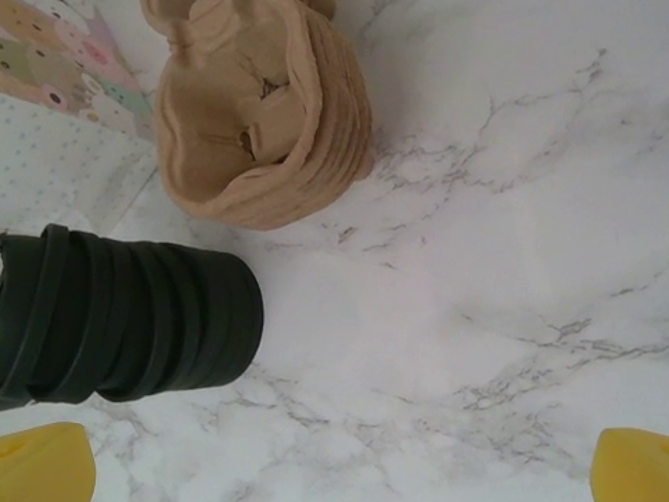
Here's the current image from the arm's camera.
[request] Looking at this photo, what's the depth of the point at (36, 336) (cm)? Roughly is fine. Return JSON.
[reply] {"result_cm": 24}
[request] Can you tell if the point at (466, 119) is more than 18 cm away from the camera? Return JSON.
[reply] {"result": true}
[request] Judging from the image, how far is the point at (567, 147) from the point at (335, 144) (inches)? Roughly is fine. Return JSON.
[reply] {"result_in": 4}
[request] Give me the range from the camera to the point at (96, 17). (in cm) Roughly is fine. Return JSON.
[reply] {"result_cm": 49}
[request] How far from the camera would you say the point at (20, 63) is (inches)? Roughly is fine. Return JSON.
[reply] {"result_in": 14}
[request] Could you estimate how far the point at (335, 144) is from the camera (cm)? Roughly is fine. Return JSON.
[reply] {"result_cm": 24}
